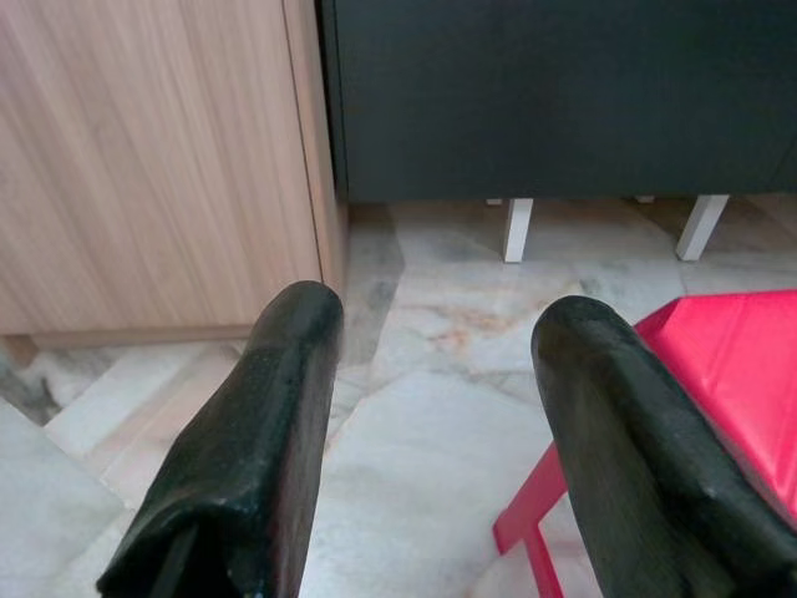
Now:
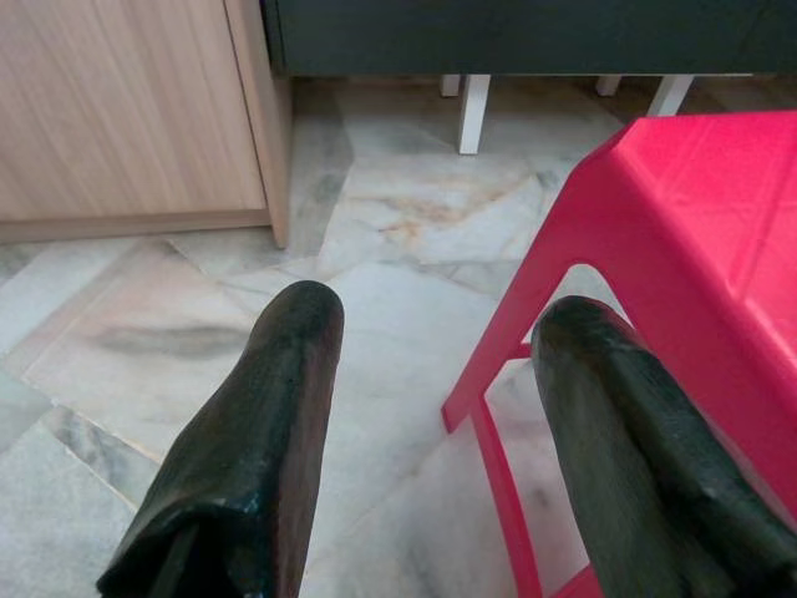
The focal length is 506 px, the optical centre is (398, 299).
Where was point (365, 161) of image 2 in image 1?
[415, 269]
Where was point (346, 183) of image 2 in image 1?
[398, 291]
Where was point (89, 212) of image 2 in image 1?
[169, 323]
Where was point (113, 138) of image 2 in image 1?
[199, 264]
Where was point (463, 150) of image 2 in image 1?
[508, 258]
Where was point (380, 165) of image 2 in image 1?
[430, 272]
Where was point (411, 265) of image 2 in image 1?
[461, 375]
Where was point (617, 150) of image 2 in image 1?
[663, 330]
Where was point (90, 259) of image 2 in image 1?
[164, 363]
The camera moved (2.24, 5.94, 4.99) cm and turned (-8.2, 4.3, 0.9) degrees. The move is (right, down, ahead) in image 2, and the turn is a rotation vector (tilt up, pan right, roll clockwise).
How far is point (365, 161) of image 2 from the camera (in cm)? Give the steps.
In image 1: (415, 269)
Lens distortion: small
Without the rotation = (415, 269) rotated by (8.2, -4.3, -0.9) degrees = (376, 195)
Shift in y = 195 - 161 = 34 px
Pixels from centre = 195 - 299 = -104 px
Depth = (focal length · move down - pixels from centre · move ahead) / shift = (506 · 5.94 - (-104) · 4.99) / 34 = (3005.64 - (-518.96)) / 34 = 3524.6 / 34 = 103.7 cm
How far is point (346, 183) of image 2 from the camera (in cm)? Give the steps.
In image 1: (398, 291)
Lens distortion: small
Without the rotation = (398, 291) rotated by (8.2, -4.3, -0.9) degrees = (359, 218)
Shift in y = 218 - 183 = 35 px
Pixels from centre = 218 - 299 = -81 px
Depth = (focal length · move down - pixels from centre · move ahead) / shift = (506 · 5.94 - (-81) · 4.99) / 35 = (3005.64 - (-404.19)) / 35 = 3409.83 / 35 = 97.4 cm
